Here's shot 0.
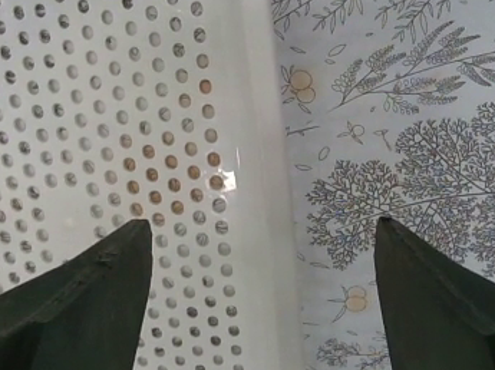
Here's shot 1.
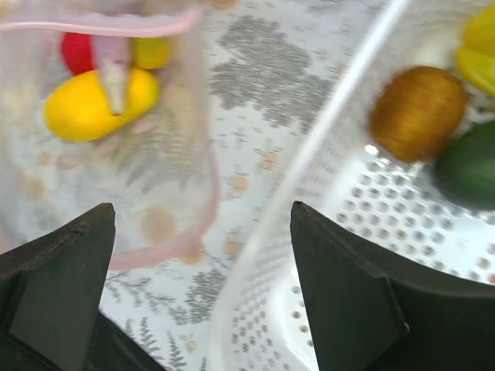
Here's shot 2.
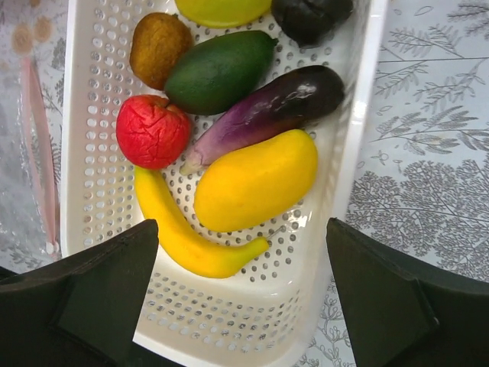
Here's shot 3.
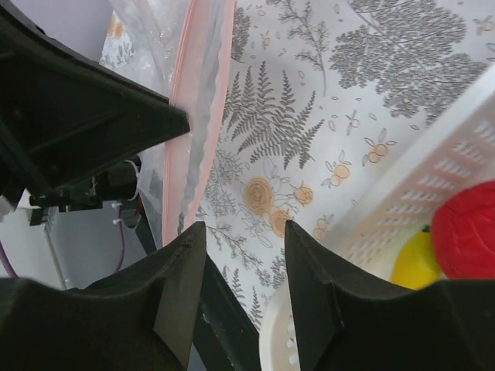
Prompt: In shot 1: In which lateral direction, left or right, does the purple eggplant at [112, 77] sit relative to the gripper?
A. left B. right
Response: A.

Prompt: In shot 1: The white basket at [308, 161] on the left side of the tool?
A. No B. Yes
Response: A.

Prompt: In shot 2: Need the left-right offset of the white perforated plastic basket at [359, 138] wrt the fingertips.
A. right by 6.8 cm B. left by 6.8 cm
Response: A.

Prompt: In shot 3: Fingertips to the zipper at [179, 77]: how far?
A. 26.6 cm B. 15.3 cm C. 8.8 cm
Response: C.

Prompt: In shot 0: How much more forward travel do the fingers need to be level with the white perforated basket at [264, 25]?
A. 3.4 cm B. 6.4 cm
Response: B.

